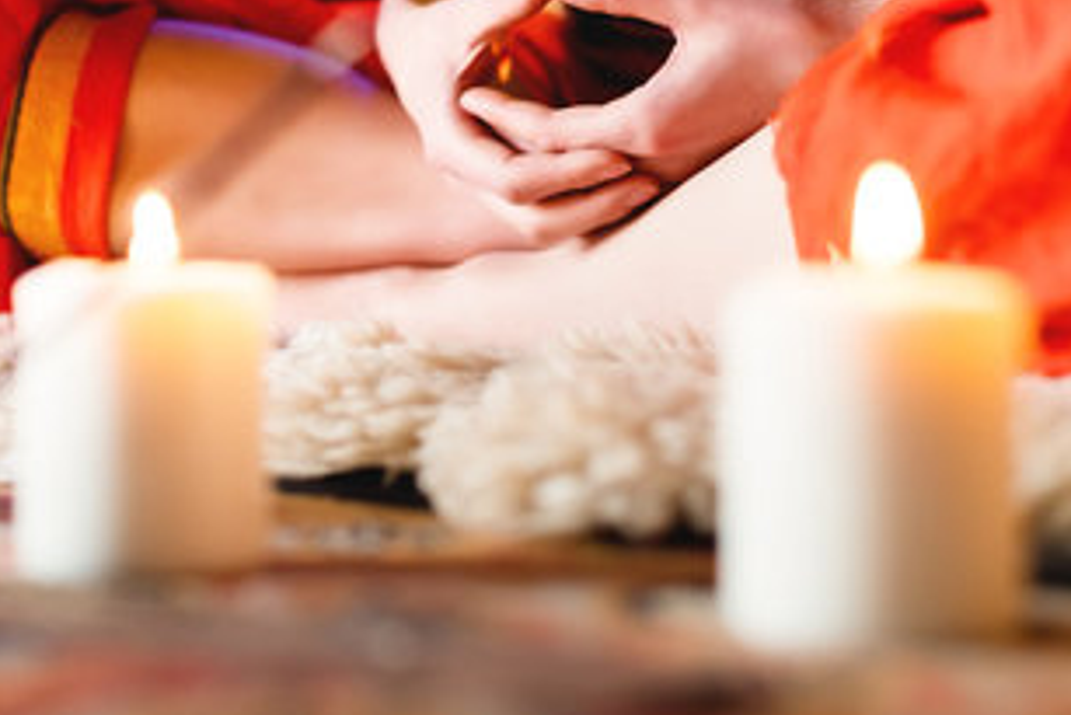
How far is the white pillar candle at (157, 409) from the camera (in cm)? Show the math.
Endpoints: (147, 191), (147, 572)
True size ≈ 11.7 cm
Size in the image = 572 − 191 = 381 px
Focal length ≈ 1790 px
Distance = focal length × true size / size in the image = 1790 × 11.7 / 381 = 55.0 cm
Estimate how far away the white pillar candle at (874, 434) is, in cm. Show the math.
Endpoints: (880, 160), (867, 645)
True size ≈ 12.6 cm
Size in the image = √((880 − 867)² + (645 − 160)²) = 485 px
Distance = focal length × true size / size in the image = 1790 × 12.6 / 485 = 46.5 cm
